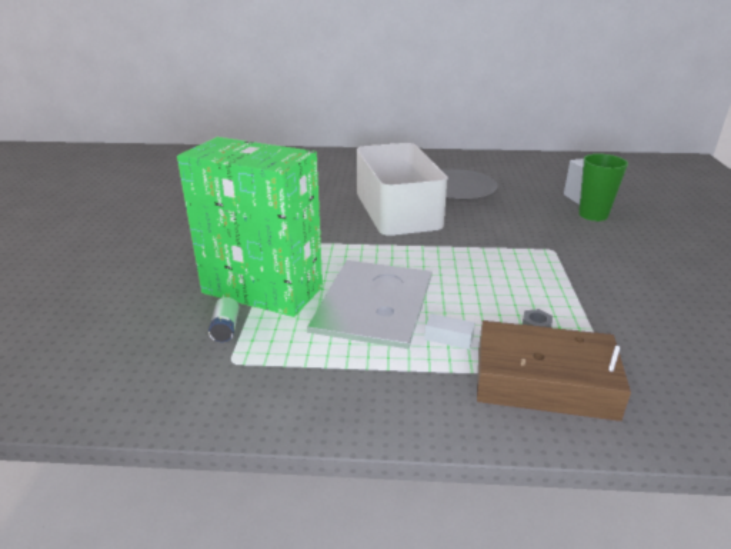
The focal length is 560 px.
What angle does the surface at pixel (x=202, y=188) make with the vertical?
0°.

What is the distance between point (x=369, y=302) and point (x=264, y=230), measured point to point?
19 centimeters.

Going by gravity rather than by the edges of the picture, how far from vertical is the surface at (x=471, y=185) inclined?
89°.

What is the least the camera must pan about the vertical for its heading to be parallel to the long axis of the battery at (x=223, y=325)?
4°.

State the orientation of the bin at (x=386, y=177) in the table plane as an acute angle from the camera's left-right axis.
76°.

